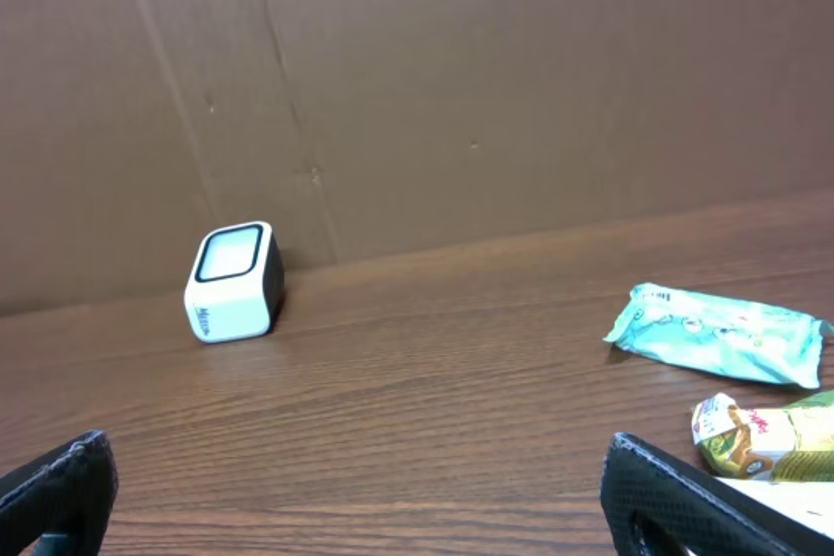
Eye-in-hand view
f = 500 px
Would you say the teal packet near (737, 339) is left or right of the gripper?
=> Right.
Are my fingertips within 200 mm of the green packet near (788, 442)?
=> No.
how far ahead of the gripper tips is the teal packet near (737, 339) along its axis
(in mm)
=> 203 mm.
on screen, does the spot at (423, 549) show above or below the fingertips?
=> Below.
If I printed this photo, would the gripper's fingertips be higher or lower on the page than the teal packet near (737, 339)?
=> Lower.
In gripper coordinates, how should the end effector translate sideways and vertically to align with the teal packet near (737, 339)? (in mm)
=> Right 243 mm, then down 98 mm.
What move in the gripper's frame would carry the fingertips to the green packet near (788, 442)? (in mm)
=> Right 204 mm, then down 99 mm, then forward 111 mm.
